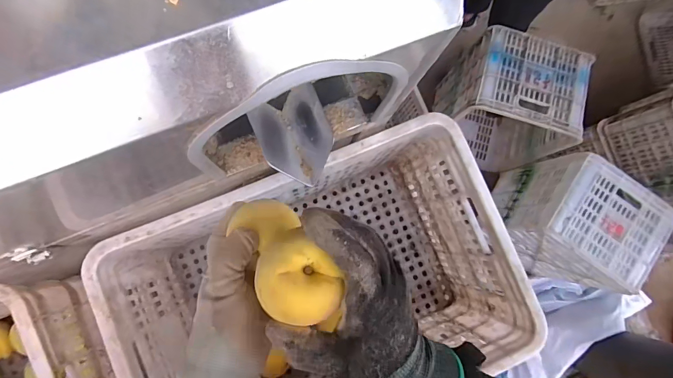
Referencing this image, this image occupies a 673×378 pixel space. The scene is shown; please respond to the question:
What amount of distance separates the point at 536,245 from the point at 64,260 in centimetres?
125.3

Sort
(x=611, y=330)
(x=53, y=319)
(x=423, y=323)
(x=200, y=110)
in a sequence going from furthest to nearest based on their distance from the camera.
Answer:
(x=611, y=330) > (x=423, y=323) > (x=53, y=319) > (x=200, y=110)

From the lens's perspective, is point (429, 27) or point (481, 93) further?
point (481, 93)

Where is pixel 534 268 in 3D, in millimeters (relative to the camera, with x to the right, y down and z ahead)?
(763, 304, 1456)

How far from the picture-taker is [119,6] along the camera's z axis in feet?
0.712

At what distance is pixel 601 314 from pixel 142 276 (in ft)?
5.544

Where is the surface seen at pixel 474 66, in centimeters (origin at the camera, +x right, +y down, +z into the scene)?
(44.3, -39.5, 121.6)

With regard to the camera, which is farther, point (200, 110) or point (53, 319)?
point (53, 319)

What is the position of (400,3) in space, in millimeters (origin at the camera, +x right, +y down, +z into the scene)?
(42, -123, 251)

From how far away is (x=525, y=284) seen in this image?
515mm

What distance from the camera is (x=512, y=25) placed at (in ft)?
3.787

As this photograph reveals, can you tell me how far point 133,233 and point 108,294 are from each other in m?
0.083

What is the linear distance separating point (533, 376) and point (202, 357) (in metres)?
1.665

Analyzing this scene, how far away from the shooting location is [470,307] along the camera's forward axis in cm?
70.7

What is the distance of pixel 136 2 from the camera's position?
0.218 m

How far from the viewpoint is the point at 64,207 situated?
1.571 feet

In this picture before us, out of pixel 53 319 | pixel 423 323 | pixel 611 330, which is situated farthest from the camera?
pixel 611 330

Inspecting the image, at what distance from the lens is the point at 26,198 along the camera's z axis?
50.8cm

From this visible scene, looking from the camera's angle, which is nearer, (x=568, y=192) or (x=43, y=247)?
(x=43, y=247)

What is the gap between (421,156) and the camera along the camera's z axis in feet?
2.181

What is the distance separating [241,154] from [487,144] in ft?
4.860

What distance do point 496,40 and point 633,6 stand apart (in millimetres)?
1275

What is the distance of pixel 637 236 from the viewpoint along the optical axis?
45.12 inches
